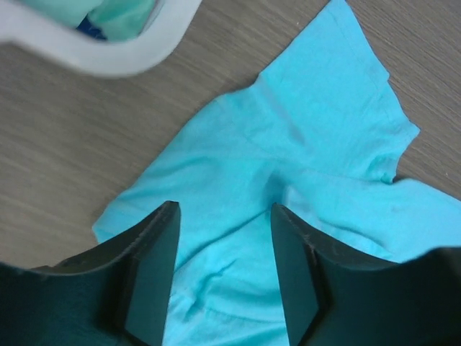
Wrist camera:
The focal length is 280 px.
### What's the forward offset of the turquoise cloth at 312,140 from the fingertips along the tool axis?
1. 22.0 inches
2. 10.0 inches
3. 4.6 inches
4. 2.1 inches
3

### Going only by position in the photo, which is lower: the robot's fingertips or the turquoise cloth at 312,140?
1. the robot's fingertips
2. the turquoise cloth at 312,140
1

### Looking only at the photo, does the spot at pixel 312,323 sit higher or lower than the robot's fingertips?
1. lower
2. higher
1

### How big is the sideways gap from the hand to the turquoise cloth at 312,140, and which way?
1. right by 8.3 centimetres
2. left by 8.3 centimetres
1

